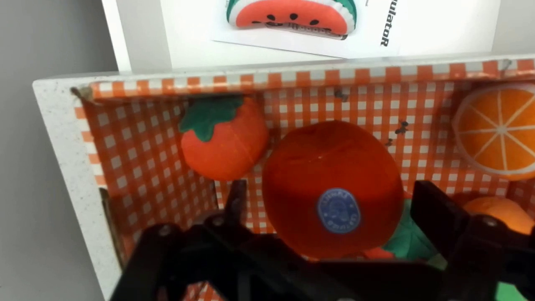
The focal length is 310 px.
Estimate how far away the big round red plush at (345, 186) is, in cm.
17.2
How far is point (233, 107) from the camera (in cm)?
17.9
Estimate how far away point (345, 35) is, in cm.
34.4
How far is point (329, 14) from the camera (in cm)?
29.7
